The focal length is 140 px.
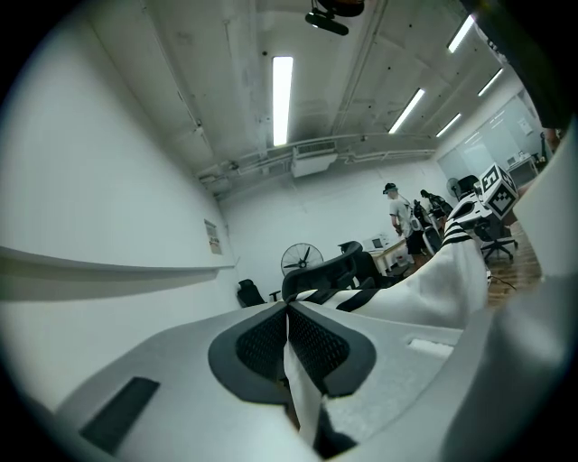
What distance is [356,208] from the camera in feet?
10.503

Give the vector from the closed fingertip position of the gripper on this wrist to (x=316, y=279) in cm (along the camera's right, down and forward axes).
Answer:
(7.9, 9.8, 30.0)

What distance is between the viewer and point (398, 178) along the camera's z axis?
3631 mm

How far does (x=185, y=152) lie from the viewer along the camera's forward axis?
1.583 meters

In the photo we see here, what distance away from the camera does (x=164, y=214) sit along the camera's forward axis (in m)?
1.046

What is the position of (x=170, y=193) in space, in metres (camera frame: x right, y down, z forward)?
(-1.308, -0.415, 1.203)

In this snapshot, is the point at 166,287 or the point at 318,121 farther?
the point at 318,121

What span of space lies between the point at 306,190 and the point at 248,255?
1.992 m

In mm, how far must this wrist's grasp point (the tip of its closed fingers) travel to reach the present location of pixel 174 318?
1434

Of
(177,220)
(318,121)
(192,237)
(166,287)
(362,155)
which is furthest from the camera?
(362,155)

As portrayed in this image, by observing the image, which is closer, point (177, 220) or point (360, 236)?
point (177, 220)

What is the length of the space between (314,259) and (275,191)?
1.758 metres

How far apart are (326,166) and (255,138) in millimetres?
1749

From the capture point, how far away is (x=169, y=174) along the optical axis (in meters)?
1.241

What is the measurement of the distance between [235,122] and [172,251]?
1.972 meters

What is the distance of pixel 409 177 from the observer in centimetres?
372.2

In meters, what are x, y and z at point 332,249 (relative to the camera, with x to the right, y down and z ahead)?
(0.968, 0.408, 2.918)

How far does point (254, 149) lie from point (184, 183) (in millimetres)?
1420

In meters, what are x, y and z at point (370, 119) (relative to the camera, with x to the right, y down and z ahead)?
(2.165, -2.960, 2.695)

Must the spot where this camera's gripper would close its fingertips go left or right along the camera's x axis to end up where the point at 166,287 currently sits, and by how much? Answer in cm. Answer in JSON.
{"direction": "left", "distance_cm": 110.2}

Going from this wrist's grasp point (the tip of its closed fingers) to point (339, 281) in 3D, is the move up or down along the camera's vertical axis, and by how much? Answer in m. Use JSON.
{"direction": "down", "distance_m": 0.107}

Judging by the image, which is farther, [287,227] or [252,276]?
[287,227]

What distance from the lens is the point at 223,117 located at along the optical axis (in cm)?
152.6

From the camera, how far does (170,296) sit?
36.55 inches

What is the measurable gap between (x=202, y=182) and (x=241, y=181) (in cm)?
89.8

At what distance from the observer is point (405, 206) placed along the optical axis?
5.299 feet

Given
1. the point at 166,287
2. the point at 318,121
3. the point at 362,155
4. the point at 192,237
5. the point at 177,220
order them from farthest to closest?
the point at 362,155, the point at 318,121, the point at 192,237, the point at 177,220, the point at 166,287
